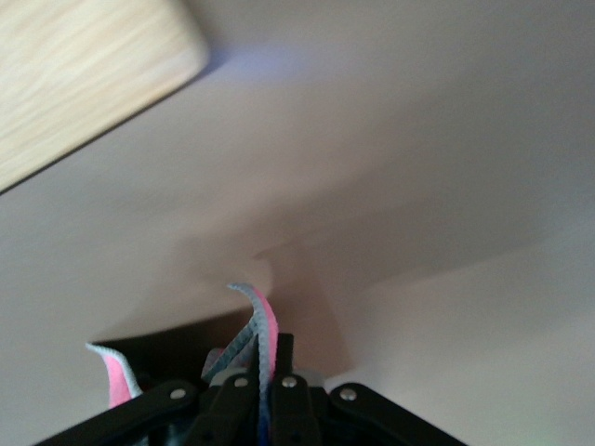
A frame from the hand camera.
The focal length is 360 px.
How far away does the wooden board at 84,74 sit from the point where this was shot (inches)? approx. 4.4 in
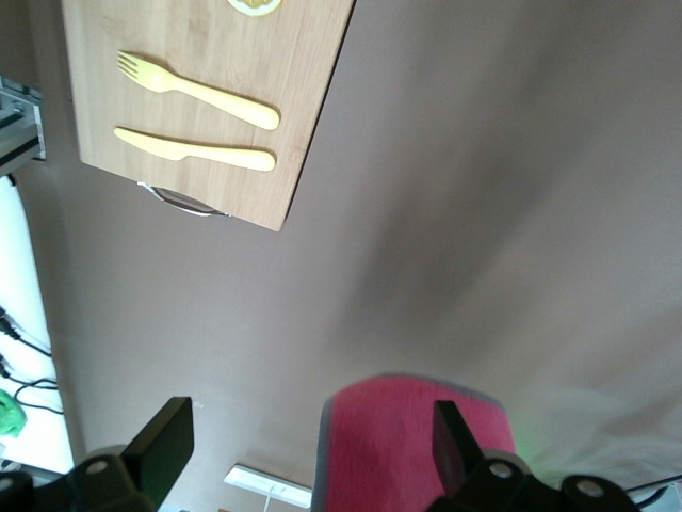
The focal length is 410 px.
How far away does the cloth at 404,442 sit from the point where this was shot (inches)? approx. 8.0 in
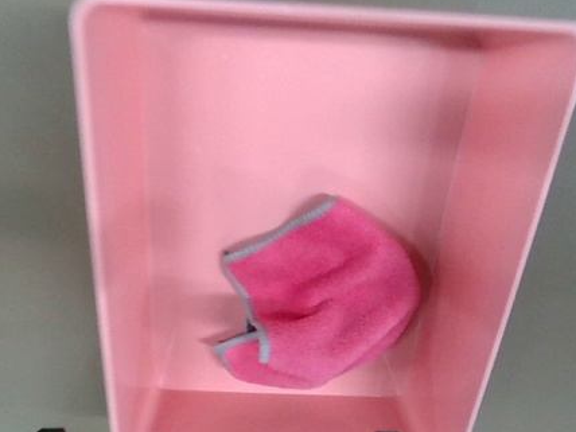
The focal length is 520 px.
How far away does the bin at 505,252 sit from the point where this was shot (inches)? approx. 12.6 in
